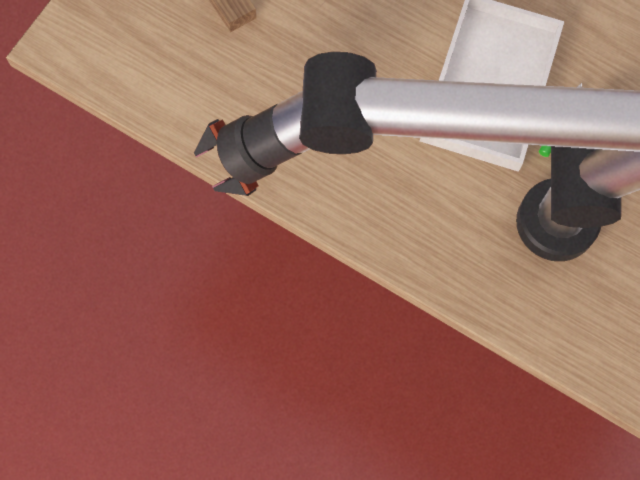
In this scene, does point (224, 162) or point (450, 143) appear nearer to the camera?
point (224, 162)

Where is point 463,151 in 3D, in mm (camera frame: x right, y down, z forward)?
(190, -117, 1420)

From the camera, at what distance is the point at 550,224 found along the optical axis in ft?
4.385

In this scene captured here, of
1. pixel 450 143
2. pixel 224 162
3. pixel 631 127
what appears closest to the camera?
pixel 631 127

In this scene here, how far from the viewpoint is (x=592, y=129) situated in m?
1.084

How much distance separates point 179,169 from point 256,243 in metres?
0.241

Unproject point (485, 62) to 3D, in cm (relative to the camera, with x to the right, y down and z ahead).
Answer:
(22.6, -24.2, 146.7)

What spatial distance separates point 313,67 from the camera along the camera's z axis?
1.160 metres

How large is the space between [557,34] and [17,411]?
1352 mm

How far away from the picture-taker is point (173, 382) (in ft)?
7.270

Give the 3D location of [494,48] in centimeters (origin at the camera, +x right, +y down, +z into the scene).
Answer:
(23.9, -26.2, 147.3)

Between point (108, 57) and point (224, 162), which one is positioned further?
point (108, 57)

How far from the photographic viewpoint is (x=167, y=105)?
1.447 m

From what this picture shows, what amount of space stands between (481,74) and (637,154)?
368 millimetres

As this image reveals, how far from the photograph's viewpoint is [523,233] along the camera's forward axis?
137.3 centimetres

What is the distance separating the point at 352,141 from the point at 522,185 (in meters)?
0.347

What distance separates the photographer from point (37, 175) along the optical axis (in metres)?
2.346

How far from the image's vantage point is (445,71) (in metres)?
1.434

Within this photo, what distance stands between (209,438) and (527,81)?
107.8 centimetres

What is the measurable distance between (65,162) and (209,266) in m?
0.399

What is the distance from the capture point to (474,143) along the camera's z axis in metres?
1.432

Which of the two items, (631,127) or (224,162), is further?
(224,162)

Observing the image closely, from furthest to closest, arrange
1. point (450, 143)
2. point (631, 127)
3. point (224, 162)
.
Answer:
point (450, 143) > point (224, 162) > point (631, 127)
